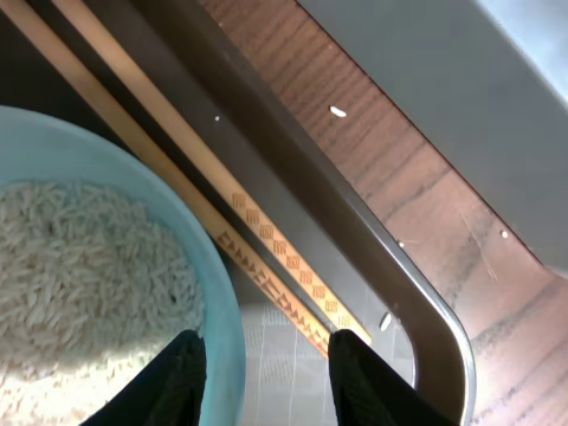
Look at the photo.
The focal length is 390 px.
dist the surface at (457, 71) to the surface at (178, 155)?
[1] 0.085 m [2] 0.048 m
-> 1
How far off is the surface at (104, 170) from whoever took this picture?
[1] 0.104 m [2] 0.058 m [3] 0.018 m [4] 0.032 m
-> 1
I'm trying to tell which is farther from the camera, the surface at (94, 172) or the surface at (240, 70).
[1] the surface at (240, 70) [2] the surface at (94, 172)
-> 1
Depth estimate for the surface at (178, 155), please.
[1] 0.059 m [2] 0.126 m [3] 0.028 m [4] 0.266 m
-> 2
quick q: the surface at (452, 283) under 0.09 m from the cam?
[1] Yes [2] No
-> 2
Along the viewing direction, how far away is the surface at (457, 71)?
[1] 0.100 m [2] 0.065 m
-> 1
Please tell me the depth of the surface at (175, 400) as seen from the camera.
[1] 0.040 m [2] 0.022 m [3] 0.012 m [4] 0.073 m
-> 4
